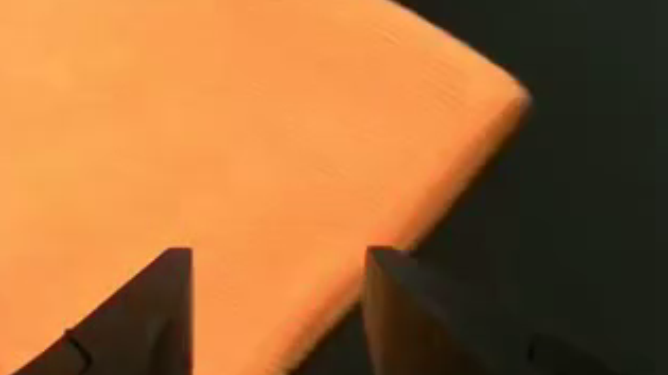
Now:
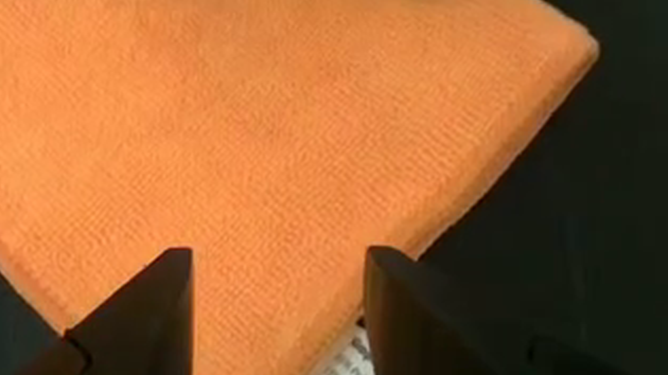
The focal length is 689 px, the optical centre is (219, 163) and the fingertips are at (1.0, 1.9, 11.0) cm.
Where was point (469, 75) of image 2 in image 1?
[407, 111]
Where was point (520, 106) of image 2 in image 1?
[458, 143]
